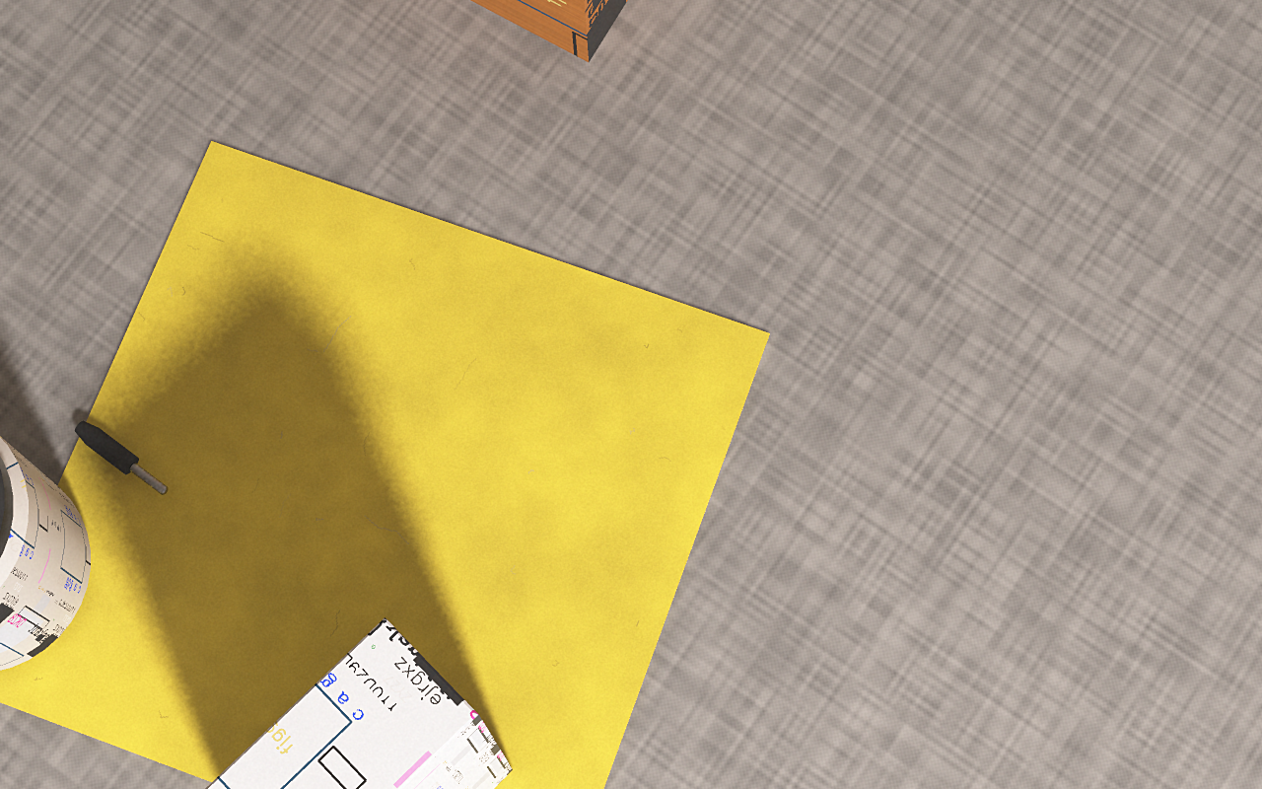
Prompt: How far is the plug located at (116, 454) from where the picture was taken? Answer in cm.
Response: 88.7 centimeters.

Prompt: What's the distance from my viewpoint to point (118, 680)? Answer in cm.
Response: 87.1 centimeters.

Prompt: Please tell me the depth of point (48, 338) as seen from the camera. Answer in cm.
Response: 91.1 centimeters.

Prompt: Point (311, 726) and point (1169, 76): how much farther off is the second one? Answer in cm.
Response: 24.2 centimeters.

